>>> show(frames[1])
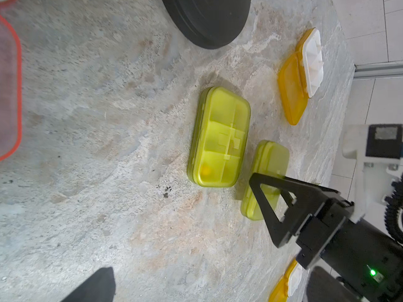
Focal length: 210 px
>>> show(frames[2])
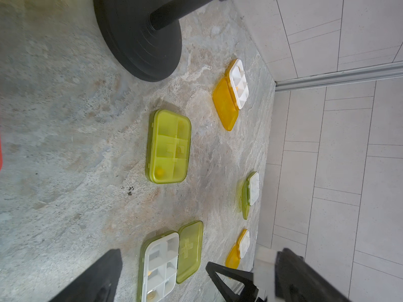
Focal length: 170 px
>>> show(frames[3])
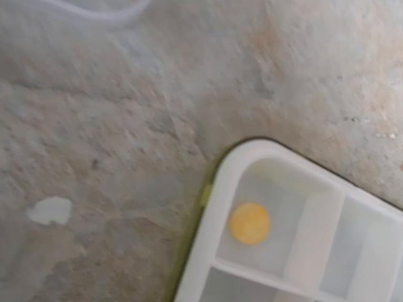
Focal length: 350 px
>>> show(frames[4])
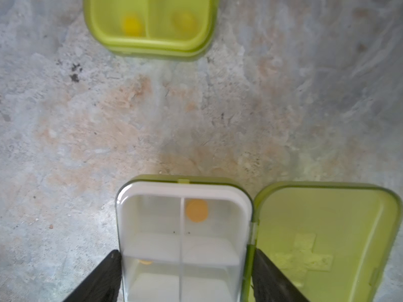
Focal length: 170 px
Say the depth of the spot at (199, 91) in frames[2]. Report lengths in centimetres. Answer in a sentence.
In camera coordinates, the spot at (199, 91) in frames[2] has a depth of 30.4 centimeters.

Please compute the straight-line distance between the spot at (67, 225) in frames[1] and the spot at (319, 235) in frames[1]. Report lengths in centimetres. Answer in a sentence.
The Euclidean distance from the spot at (67, 225) in frames[1] to the spot at (319, 235) in frames[1] measures 21.2 centimeters.

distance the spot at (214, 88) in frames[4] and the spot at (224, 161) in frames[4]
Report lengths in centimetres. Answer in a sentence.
The actual distance between the spot at (214, 88) in frames[4] and the spot at (224, 161) in frames[4] is close to 4.7 centimeters.

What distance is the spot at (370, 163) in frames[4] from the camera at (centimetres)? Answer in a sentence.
Seen from the camera, the spot at (370, 163) in frames[4] lies at a depth of 12.8 centimeters.

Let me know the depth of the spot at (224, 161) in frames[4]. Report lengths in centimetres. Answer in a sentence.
Along the camera's viewing axis, the spot at (224, 161) in frames[4] is 12.3 centimeters out.

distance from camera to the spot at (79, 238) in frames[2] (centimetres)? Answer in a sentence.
In camera coordinates, the spot at (79, 238) in frames[2] has a depth of 16.9 centimeters.

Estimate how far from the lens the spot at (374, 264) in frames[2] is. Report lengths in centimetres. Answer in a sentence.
Judging by eye, the spot at (374, 264) in frames[2] is 49.6 centimeters from the camera.

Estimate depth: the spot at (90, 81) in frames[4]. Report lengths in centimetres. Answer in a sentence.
The range from the camera to the spot at (90, 81) in frames[4] is 11.1 centimeters.

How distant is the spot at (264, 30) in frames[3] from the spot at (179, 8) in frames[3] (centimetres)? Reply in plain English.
Straight-line distance, the spot at (179, 8) in frames[3] to the spot at (264, 30) in frames[3]: 2.5 centimeters.

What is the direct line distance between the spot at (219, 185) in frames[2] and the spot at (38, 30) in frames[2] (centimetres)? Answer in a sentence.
The distance separating the spot at (219, 185) in frames[2] and the spot at (38, 30) in frames[2] is roughly 34.4 centimeters.

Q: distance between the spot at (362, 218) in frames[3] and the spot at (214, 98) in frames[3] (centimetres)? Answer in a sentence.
The spot at (362, 218) in frames[3] and the spot at (214, 98) in frames[3] are 6.6 centimeters apart.

